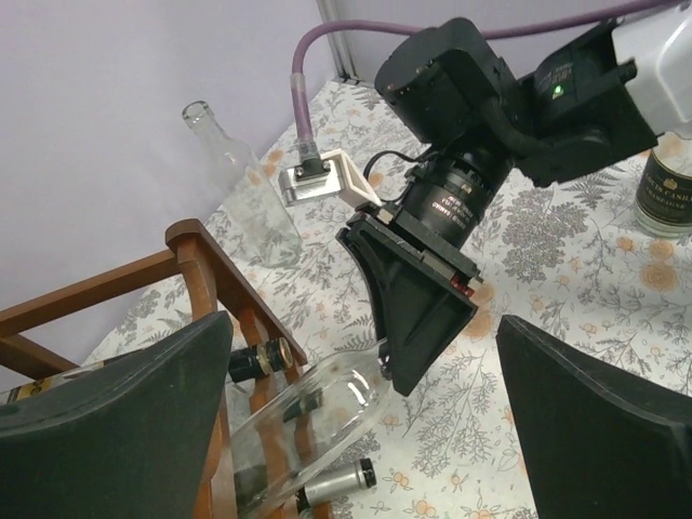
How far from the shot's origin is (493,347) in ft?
1.727

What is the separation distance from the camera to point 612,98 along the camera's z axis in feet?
0.852

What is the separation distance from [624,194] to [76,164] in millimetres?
705

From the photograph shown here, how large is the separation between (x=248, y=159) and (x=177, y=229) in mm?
203

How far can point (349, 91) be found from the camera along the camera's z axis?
891 mm

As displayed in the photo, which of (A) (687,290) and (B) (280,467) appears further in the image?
(A) (687,290)

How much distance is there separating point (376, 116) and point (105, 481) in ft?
2.646

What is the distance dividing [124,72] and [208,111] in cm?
19.5

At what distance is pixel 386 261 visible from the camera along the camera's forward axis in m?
0.308

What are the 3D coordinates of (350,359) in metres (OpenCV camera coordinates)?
(0.004, 0.073, 0.341)

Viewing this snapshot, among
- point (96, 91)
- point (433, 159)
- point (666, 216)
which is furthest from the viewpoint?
point (96, 91)

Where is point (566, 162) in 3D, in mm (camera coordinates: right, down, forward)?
(142, -62, 291)

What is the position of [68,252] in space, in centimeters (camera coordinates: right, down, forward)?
(-35.8, -0.9, 62.0)

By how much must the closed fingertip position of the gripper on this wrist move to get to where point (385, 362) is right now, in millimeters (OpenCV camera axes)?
(22, 53, 182)

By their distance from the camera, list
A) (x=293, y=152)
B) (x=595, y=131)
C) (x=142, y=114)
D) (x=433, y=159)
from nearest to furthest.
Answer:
(x=595, y=131) < (x=433, y=159) < (x=142, y=114) < (x=293, y=152)

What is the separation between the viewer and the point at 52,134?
0.562 meters

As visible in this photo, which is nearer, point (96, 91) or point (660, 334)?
point (660, 334)

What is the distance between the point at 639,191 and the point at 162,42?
0.642 metres

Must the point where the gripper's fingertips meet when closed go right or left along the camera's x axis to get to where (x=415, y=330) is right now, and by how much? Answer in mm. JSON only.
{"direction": "right", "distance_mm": 41}

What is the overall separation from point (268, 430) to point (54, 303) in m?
0.213

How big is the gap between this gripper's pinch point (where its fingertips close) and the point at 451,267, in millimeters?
181

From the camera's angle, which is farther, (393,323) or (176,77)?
(176,77)

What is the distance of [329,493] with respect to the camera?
447 mm

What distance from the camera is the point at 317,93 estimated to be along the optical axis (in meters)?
0.915

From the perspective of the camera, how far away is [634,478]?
71mm

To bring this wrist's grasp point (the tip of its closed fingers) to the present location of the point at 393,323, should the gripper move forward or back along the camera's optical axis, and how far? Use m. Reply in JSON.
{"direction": "forward", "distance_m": 0.164}

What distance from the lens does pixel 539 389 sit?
111 mm
